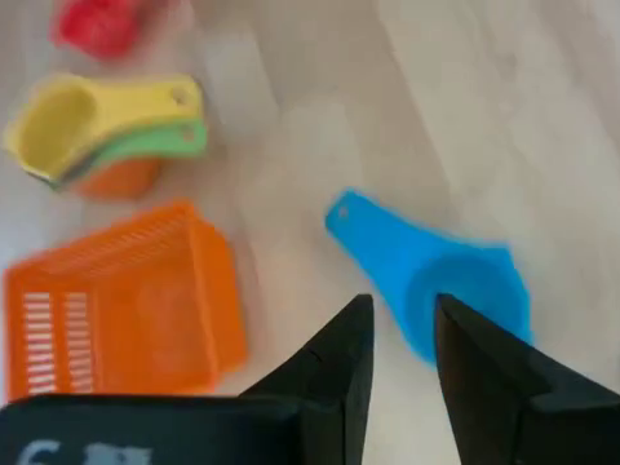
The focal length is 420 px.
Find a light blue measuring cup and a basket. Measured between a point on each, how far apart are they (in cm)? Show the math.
Light blue measuring cup: pixel (420, 264), depth ≈ 22.6 cm
Basket: pixel (124, 327), depth ≈ 30.9 cm
Offset in the image plane ≈ 21.5 cm
Depth offset = 30.9 - 22.6 = 8.3 cm
Straight-line distance = √(offset in the image plane² + depth offset²) = √(21.5² + 8.3²) = 23.0 cm
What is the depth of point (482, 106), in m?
0.268
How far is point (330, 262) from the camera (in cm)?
27.6
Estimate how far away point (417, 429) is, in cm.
24.1
